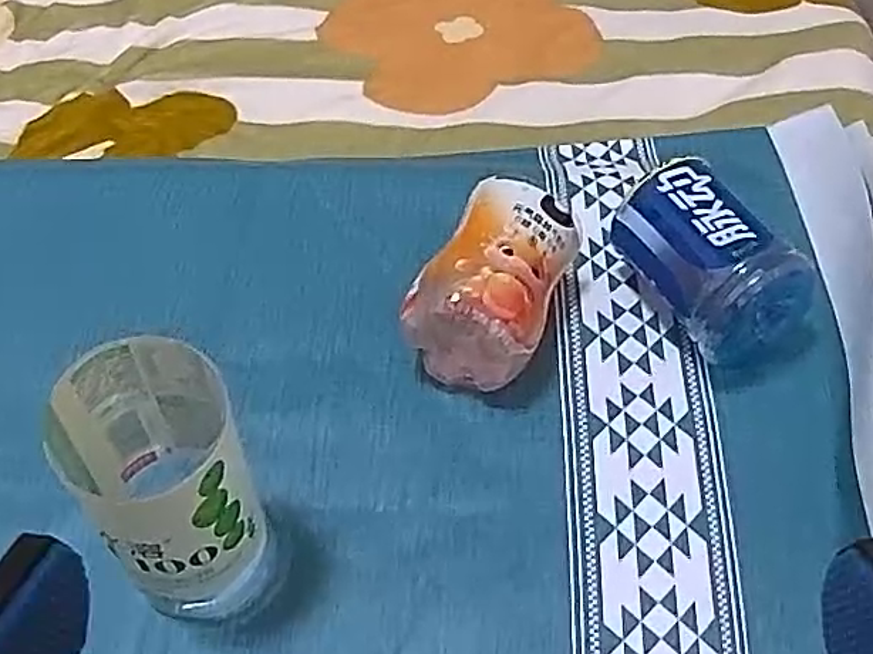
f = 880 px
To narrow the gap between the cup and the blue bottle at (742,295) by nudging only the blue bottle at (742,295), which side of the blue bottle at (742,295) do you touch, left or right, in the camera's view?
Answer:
Right.
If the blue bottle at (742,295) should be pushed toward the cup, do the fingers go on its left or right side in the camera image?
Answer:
Right.
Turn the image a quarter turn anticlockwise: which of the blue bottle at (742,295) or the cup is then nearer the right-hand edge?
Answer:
The cup.
